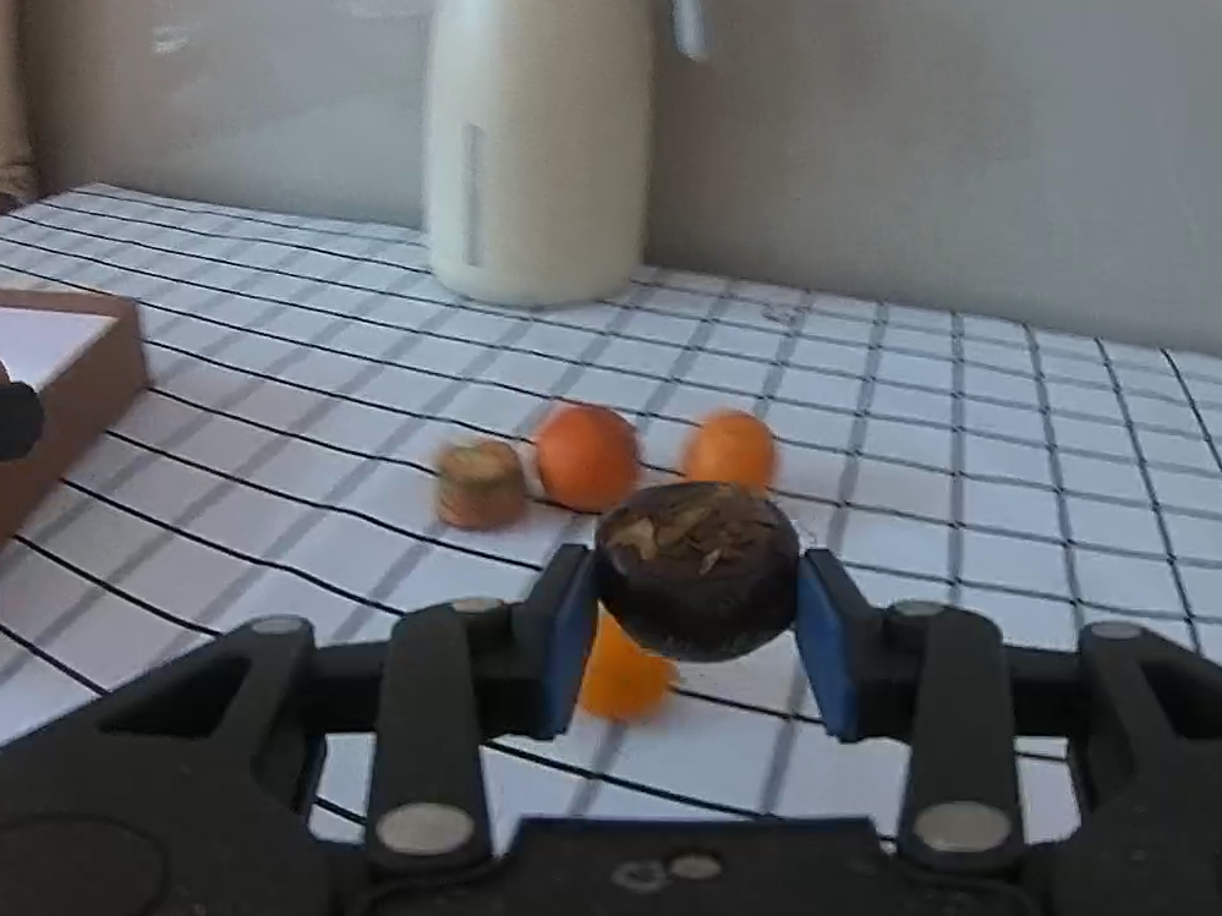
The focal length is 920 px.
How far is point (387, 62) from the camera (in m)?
0.61
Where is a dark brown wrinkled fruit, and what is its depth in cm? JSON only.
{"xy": [695, 561], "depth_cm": 13.6}
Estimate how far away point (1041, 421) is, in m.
0.44
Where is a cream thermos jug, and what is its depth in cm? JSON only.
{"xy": [538, 76], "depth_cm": 46.7}
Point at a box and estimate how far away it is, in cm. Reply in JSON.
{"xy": [104, 368], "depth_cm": 35.0}
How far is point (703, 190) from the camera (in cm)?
59.0
